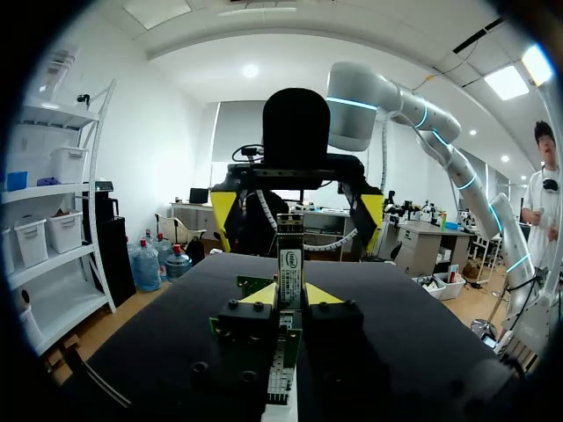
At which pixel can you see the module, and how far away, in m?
(288, 263), 0.105 m

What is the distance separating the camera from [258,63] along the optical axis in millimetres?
1703

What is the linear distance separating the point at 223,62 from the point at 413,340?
9.063 feet

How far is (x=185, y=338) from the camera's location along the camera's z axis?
0.704 feet

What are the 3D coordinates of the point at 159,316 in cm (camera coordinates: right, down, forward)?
(-24.6, 19.2, 24.4)

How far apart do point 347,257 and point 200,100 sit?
12.483ft

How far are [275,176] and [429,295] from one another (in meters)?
0.522

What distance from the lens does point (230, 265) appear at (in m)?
0.544

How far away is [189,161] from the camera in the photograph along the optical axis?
8.960 ft

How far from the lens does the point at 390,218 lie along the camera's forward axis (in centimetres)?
207.7

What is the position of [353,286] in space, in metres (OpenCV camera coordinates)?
(0.174, 0.196, 0.464)

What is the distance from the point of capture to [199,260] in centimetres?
191.5

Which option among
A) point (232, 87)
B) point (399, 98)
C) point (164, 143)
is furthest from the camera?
point (232, 87)

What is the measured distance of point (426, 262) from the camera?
159.1cm

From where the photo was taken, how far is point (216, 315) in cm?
30.0

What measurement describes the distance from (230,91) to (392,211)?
9.815 feet

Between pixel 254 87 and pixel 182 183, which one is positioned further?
pixel 182 183

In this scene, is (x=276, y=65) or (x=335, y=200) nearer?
(x=276, y=65)
